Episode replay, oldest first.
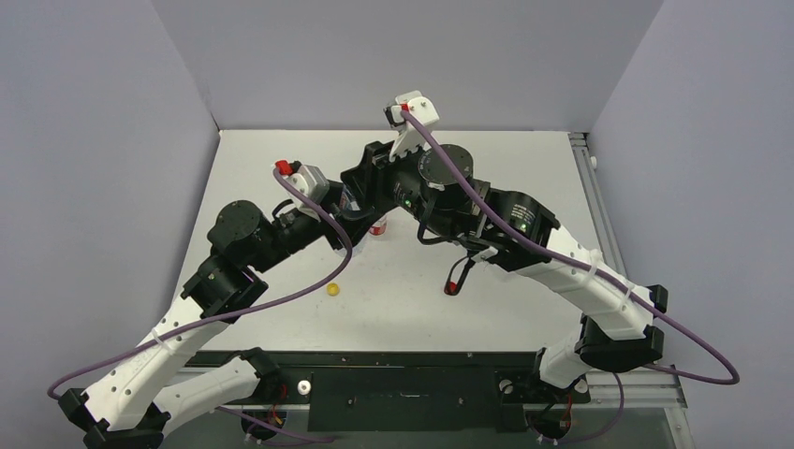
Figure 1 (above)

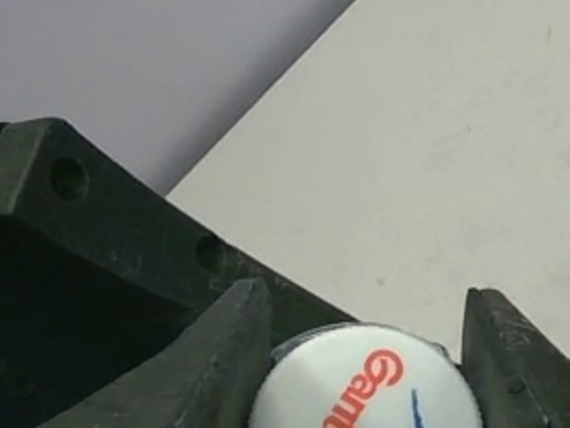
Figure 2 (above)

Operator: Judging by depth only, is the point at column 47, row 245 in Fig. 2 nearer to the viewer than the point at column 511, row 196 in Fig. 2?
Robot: yes
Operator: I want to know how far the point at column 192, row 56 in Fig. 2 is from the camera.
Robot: Around 778 millimetres.
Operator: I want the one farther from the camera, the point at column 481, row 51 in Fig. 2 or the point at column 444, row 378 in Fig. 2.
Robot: The point at column 481, row 51 in Fig. 2, by depth.
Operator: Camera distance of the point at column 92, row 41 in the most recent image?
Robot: I'd say 704 millimetres.
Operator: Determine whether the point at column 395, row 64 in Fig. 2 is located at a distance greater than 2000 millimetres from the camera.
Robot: no
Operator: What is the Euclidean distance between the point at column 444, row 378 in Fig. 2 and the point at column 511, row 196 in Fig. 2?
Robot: I get 591 millimetres.
